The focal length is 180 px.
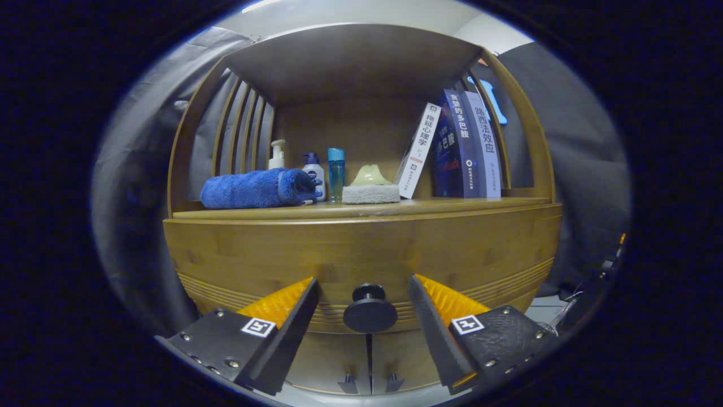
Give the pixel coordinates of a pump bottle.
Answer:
[276, 154]

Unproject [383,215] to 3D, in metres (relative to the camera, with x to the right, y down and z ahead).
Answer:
(0.015, 0.004, 0.151)

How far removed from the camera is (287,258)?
0.14 m

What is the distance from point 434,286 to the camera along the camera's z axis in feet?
0.41

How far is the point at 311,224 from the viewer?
0.14m

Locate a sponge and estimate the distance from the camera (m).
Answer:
(369, 190), 0.211 m

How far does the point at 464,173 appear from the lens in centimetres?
29.8

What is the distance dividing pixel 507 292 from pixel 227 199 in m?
0.39

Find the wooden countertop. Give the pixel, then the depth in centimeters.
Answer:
[452, 204], 15.3 centimeters

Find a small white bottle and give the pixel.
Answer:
[314,169]

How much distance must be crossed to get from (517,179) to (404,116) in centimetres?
55.8

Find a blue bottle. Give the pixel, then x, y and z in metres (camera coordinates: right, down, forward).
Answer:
(336, 173), at (-0.068, -0.100, 0.419)

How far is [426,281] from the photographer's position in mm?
132

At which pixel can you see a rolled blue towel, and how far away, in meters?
(257, 188), 0.208 meters

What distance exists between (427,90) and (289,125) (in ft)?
1.46

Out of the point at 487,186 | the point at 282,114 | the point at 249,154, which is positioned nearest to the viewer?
the point at 487,186

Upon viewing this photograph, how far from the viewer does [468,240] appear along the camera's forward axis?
0.15m

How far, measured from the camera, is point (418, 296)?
4.74 inches

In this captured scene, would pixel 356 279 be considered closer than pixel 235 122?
Yes

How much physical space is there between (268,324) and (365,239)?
0.10 metres

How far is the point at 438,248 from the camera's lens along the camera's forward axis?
0.15 meters

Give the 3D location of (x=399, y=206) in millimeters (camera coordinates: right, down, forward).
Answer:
(29, -5, 158)

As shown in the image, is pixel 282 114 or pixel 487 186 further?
pixel 282 114
